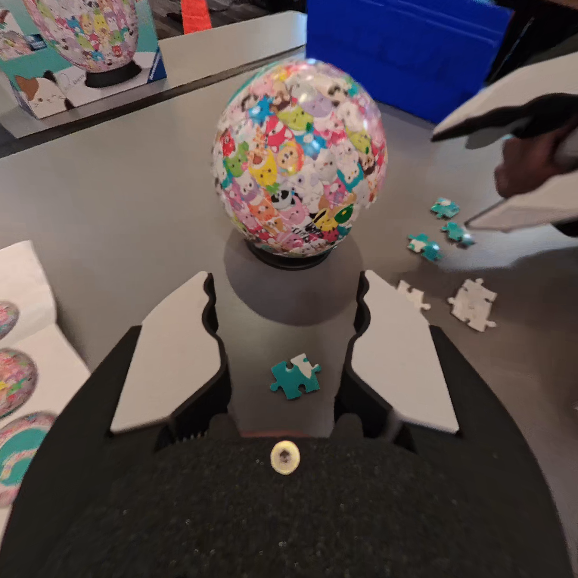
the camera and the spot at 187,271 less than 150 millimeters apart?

nope

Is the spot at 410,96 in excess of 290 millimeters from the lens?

yep

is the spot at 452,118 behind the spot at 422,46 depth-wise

nope

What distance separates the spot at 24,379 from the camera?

159 millimeters.

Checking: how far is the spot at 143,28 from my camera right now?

The camera is 325 millimeters from the spot at 143,28.

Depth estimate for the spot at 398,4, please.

446 millimeters from the camera.

